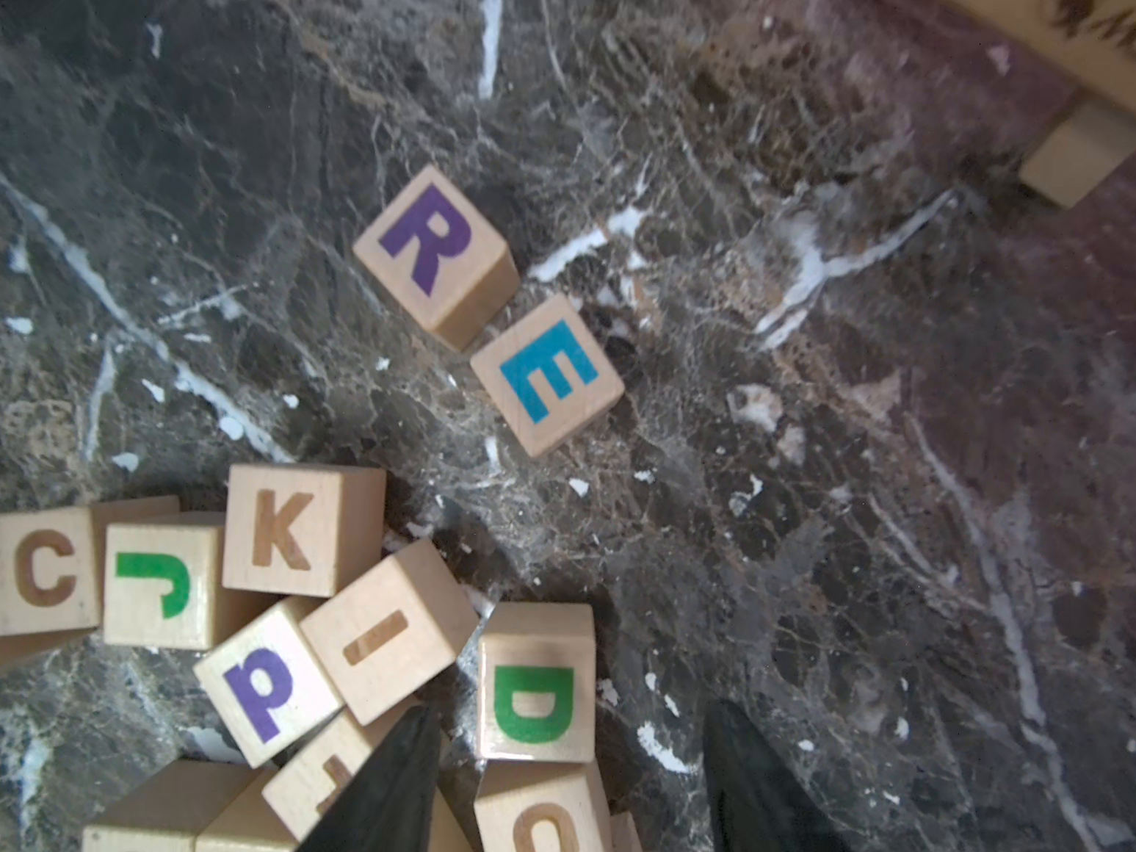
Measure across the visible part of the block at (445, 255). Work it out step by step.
Real size ~ 2.9 cm
Edge pixels: (397, 301), (485, 219)
Size in the image = sqrt((485 - 397)**2 + (301 - 219)**2) = 120 px
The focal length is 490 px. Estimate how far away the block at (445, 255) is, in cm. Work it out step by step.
Depth = focal length * real size / size in the image = 490 * 2.9 / 120 = 11.8 cm
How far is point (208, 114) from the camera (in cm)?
15.8
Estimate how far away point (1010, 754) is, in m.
0.15
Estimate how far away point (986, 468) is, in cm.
14.9
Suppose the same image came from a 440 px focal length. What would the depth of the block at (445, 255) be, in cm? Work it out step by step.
Depth = focal length * real size / size in the image = 440 * 2.9 / 120 = 10.6 cm
